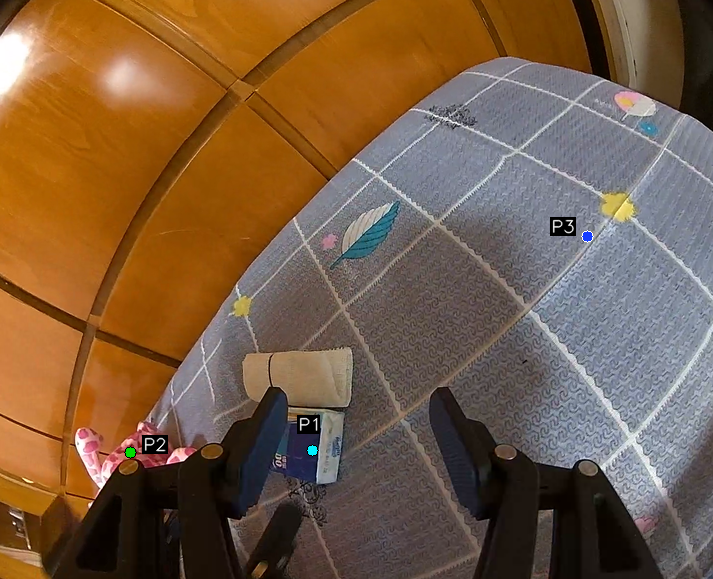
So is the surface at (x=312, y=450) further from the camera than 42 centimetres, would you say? no
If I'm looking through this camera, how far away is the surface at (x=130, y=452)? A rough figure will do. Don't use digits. twenty-four centimetres
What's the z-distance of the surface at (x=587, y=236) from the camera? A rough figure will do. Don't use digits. fifteen centimetres
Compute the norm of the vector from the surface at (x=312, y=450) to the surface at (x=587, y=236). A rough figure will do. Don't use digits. twenty-three centimetres
